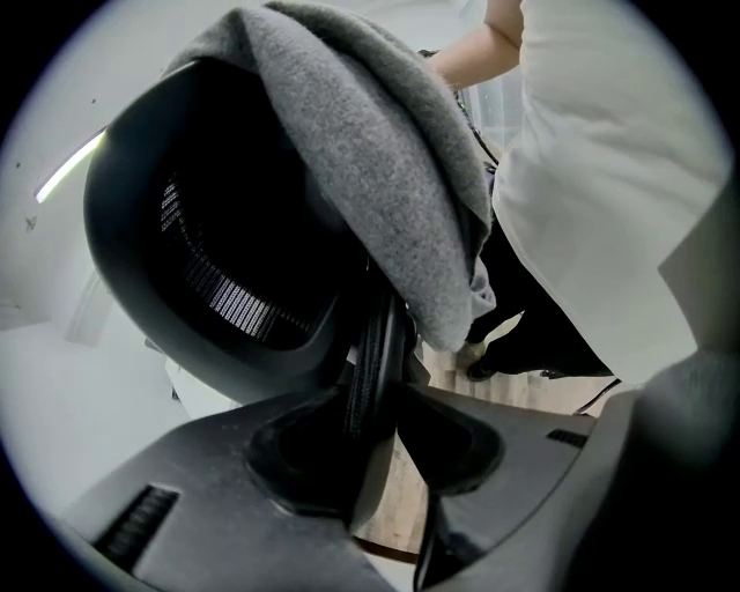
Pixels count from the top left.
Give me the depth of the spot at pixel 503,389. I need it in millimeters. around 828 millimetres
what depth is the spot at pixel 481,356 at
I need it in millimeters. around 964 millimetres
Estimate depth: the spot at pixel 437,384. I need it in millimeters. around 964 millimetres
